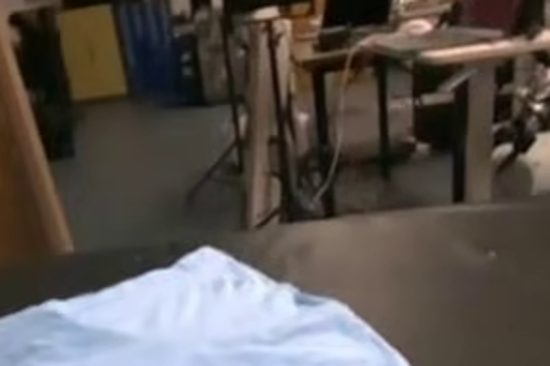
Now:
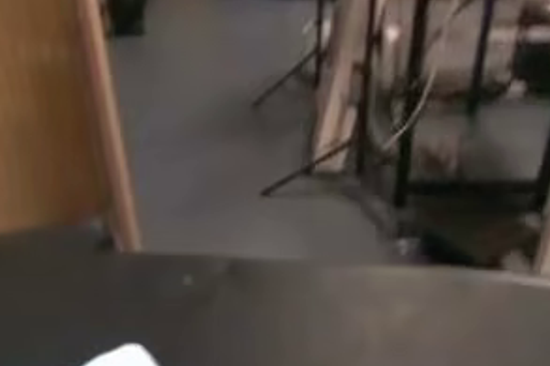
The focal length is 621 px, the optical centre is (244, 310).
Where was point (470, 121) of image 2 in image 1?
[385, 180]
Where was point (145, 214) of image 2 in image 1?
hidden
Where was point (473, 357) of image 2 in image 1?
[375, 259]
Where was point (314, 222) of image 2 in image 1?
hidden
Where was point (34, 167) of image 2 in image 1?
out of view
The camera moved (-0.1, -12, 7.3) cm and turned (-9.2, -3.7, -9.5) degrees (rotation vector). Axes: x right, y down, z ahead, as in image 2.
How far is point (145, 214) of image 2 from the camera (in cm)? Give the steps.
Match in image 1: hidden, so can't triangulate
Depth by eye: about 228.0 cm
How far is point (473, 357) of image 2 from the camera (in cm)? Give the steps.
Match in image 1: (375, 259)
Lens distortion: small
Corrected for the turn = (375, 259) rotated by (9.2, 3.7, 9.5) degrees = (437, 182)
Shift in y = 182 - 357 = -175 px
Pixels from centre = 182 - 310 = -128 px
Depth = (focal length * move down - pixels from centre * move ahead) / shift = (621 * (-12) - (-128) * 7.3) / (-175) = (-7452 - (-934.4)) / (-175) = -6517.6 / (-175) = 37.2 cm
